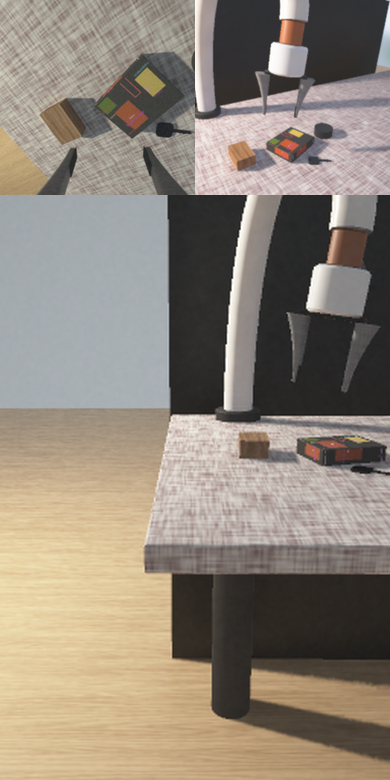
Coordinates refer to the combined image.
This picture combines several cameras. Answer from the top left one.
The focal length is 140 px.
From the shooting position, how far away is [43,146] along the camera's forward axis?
302 mm

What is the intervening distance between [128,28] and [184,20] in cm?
7.3

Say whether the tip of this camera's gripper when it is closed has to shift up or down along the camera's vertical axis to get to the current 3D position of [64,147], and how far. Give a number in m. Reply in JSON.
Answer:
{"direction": "down", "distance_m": 0.045}

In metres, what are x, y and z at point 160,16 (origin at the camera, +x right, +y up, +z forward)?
(0.084, 0.107, 0.186)

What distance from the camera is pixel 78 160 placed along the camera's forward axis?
0.30 metres

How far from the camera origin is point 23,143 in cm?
30.9

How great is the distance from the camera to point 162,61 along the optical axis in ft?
0.67

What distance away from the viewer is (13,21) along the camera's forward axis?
0.23 meters

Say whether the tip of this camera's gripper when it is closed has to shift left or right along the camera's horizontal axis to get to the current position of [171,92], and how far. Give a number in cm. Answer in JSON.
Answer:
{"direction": "right", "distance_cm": 9.0}

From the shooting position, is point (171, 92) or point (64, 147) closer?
point (171, 92)

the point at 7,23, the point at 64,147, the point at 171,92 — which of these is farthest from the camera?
the point at 64,147

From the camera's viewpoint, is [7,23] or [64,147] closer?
[7,23]

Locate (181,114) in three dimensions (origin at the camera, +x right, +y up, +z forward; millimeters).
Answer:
(135, -27, 225)

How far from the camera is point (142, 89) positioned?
0.656 ft

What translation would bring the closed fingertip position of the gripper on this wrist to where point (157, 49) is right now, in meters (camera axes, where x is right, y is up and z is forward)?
(0.073, 0.123, 0.054)

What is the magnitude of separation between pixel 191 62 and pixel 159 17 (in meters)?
0.08

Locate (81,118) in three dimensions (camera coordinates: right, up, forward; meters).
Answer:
(-0.028, -0.038, 0.263)

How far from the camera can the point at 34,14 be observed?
21.6 centimetres

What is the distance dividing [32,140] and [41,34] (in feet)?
0.67

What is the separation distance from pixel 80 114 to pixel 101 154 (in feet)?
0.30

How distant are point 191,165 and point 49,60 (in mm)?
309

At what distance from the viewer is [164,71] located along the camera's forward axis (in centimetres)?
20.8

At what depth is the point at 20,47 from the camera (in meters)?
0.24

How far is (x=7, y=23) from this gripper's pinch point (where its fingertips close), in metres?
0.24

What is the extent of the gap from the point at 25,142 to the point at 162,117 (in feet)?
0.90

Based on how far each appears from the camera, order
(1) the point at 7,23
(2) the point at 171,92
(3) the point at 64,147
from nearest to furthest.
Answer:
1. (2) the point at 171,92
2. (1) the point at 7,23
3. (3) the point at 64,147
